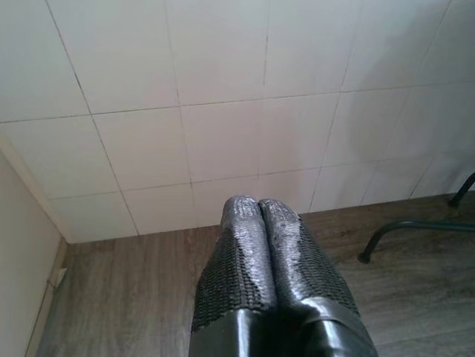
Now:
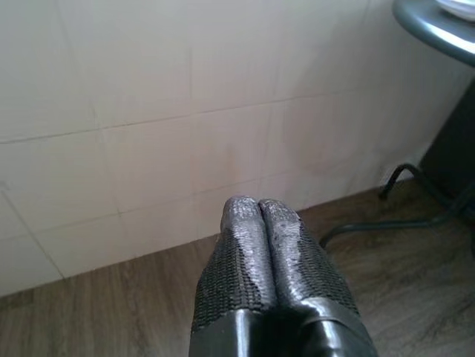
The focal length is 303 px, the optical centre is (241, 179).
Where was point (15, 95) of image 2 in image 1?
[125, 72]
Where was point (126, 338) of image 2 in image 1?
[184, 293]
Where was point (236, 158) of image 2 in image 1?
[299, 144]
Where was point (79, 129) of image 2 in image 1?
[167, 104]
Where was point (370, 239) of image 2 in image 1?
[431, 243]
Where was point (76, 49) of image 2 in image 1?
[173, 36]
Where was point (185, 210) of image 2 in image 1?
[246, 189]
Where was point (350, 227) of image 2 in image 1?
[408, 224]
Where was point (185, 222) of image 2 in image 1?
hidden
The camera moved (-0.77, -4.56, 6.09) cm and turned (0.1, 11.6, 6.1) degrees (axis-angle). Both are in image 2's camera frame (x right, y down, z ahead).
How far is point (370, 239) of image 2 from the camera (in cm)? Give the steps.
In image 1: (431, 243)
Lens distortion: small
With the camera's turn undone = (431, 243) rotated by (-0.1, -11.6, -6.1) degrees = (359, 222)
Shift in y = 222 - 239 = -17 px
Pixels from centre = 222 - 179 = 43 px
Depth = (focal length * move down - pixels from centre * move ahead) / shift = (303 * (-4.56) - 43 * 6.09) / (-17) = (-1381.68 - 261.87) / (-17) = -1643.55 / (-17) = 96.7 cm
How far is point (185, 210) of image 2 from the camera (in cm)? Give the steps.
In image 1: (246, 189)
Lens distortion: small
With the camera's turn undone = (246, 189) rotated by (-0.1, -11.6, -6.1) degrees = (185, 192)
Shift in y = 192 - 210 = -18 px
Pixels from centre = 192 - 179 = 13 px
Depth = (focal length * move down - pixels from centre * move ahead) / shift = (303 * (-4.56) - 13 * 6.09) / (-18) = (-1381.68 - 79.17) / (-18) = -1460.85 / (-18) = 81.2 cm
